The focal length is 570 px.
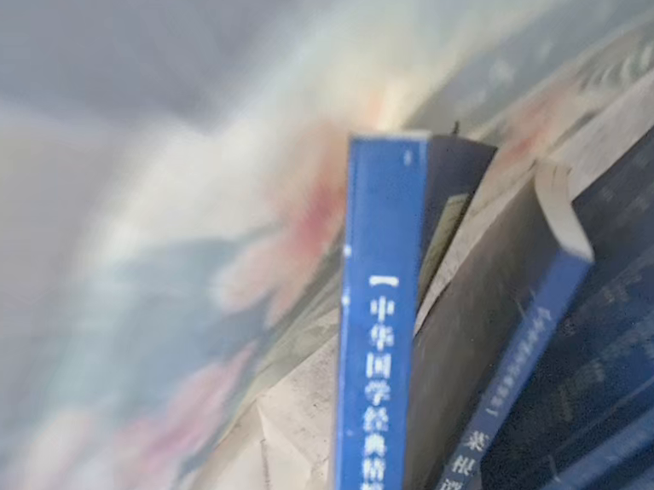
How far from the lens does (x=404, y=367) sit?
2.92 inches

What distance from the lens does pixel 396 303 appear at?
0.07 meters

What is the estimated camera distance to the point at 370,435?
0.07 meters

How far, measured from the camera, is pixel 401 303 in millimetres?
73

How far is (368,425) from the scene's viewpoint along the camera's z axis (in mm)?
75

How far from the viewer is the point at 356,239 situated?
73mm
